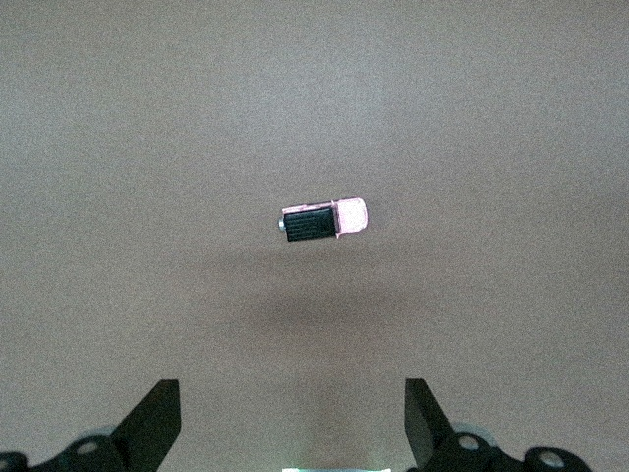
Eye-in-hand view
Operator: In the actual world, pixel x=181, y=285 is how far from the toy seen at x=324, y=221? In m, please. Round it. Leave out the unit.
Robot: 0.26
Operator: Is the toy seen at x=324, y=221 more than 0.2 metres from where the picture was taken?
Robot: Yes
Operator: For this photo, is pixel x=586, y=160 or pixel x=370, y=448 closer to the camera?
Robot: pixel x=586, y=160
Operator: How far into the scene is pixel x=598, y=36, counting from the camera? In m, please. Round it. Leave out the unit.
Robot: 0.52
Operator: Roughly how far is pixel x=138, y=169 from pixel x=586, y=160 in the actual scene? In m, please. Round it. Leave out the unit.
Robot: 0.67
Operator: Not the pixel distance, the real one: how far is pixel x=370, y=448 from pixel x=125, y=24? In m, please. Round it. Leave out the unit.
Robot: 0.78
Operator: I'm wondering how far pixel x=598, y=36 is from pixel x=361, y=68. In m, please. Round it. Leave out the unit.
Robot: 0.33
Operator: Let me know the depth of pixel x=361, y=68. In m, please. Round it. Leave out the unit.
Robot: 0.54
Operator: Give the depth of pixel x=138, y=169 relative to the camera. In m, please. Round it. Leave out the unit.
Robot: 0.58
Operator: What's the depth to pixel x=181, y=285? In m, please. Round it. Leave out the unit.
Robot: 0.62
